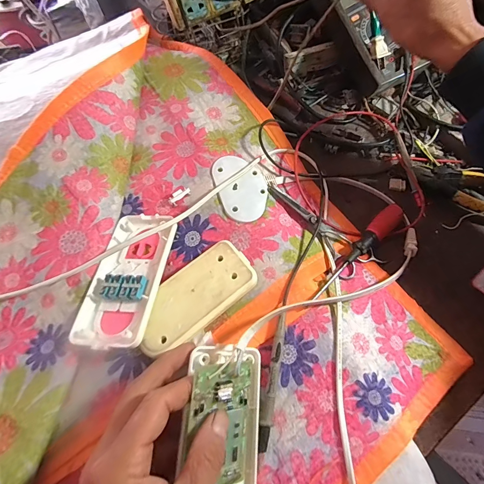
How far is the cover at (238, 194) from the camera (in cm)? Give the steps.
Edge pixels: (237, 156), (237, 222)
Physical span parallel to the image plane ≈ 7.2 cm
Span in the image = 222 - 156 = 66 px
Focal length ≈ 320 px
Distance = focal length · physical span / span in the image = 320 · 7.2 / 66 = 34.9 cm
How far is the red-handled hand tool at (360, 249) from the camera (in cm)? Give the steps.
Edge pixels: (313, 297), (403, 215)
Physical span parallel to the image plane ≈ 13.3 cm
Span in the image = √((403 - 313)² + (297 - 215)²) = 122 px
Distance = focal length · physical span / span in the image = 320 · 13.3 / 122 = 34.9 cm
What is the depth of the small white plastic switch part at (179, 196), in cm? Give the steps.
Edge pixels: (169, 203), (189, 188)
Physical span parallel to the image plane ≈ 2.6 cm
Span in the image = √((189 - 169)² + (203 - 188)²) = 25 px
Distance = focal length · physical span / span in the image = 320 · 2.6 / 25 = 33.3 cm
